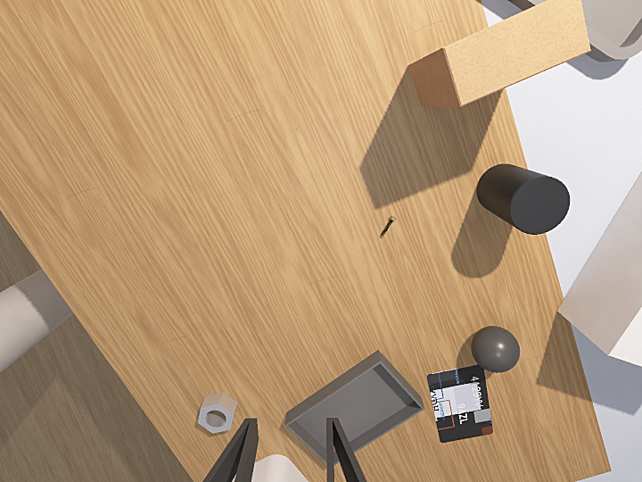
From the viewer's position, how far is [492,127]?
12.18 inches

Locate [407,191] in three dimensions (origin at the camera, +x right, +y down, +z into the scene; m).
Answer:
(0.071, -0.041, 0.326)

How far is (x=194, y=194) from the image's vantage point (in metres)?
0.329

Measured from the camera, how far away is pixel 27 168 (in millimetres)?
324

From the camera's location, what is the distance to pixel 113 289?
35.8cm

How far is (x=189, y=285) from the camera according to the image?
356 millimetres

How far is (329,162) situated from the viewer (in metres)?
0.320

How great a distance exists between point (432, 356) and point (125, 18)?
1.238ft

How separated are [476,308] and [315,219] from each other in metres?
0.168

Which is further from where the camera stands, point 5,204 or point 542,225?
point 5,204

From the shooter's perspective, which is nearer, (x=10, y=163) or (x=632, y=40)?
(x=632, y=40)

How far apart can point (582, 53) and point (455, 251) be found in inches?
6.84

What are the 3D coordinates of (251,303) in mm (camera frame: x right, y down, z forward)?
(-63, 57, 361)

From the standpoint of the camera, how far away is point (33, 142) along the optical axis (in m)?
0.318

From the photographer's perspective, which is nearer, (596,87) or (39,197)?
(596,87)

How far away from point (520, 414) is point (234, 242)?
327mm

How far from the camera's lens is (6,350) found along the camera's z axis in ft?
1.687
